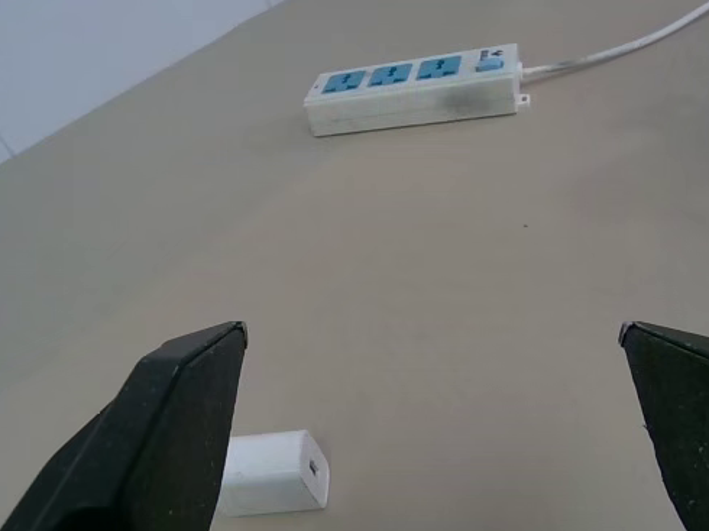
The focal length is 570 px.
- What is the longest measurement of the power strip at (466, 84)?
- 15.6 centimeters end to end.
